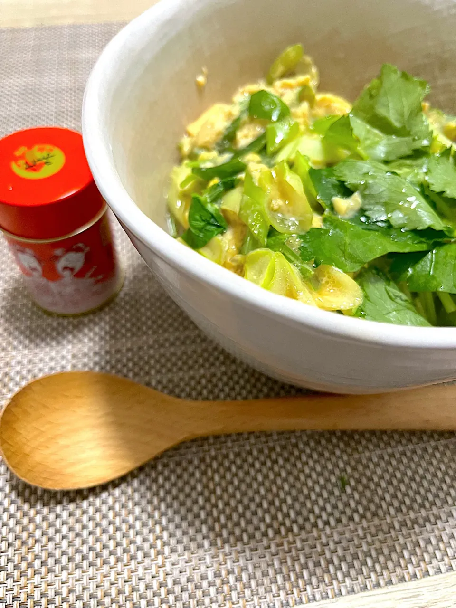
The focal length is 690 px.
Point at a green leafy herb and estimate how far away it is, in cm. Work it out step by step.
Pixel: (356, 243)
Endpoints: (301, 245), (431, 242)
Apparent span = sqrt((431 - 301)**2 + (245 - 242)**2) = 130 px
True span ~ 4.5 cm
Distance = focal length * true span / apparent span = 690 * 4.5 / 130 = 23.9 cm
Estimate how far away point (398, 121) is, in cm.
28.4
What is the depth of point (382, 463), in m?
0.251
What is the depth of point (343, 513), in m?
0.241
